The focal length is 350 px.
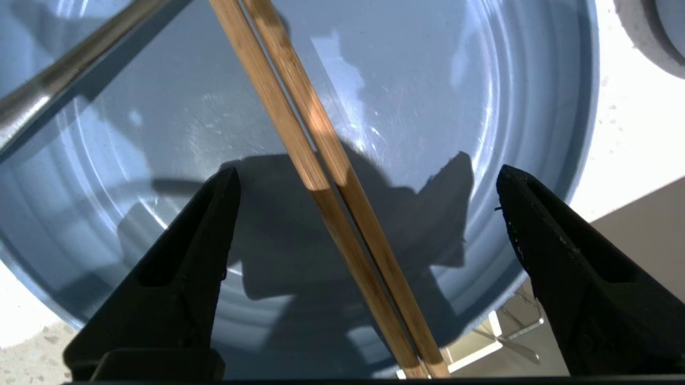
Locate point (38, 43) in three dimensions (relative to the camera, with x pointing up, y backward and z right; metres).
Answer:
(0.053, -0.123, -0.107)

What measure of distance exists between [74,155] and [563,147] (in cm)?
19.7

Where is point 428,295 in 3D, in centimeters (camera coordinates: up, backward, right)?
(-4.6, -15.8, 3.9)

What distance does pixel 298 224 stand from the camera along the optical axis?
5.92 inches

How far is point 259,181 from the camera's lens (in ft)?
0.485

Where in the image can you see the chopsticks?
[320,176]

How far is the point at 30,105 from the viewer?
0.390ft

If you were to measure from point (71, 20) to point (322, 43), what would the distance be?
0.091 metres

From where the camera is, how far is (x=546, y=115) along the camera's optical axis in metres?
0.149

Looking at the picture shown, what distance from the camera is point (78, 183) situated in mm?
138

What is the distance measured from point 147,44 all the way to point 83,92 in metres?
0.031

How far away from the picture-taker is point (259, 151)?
5.77 inches

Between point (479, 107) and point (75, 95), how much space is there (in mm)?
166

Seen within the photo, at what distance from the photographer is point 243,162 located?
0.480ft

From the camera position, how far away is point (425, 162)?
160 millimetres
